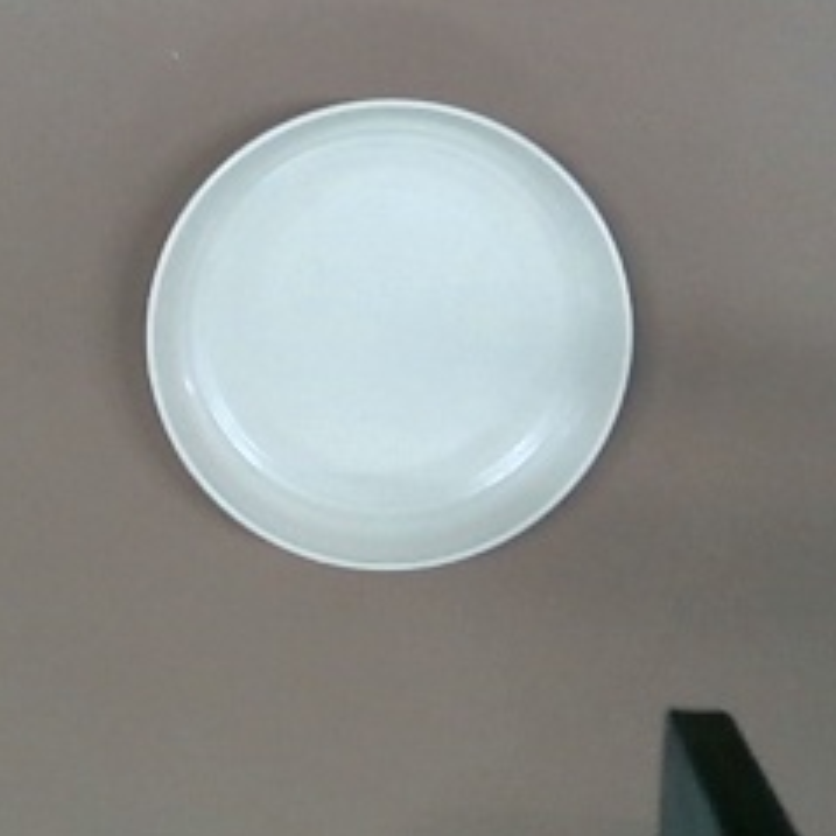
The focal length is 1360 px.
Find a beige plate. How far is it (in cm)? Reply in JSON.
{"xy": [390, 330], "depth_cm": 57.2}
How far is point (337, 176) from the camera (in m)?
0.558
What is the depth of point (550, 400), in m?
0.574
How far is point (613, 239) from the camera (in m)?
0.571
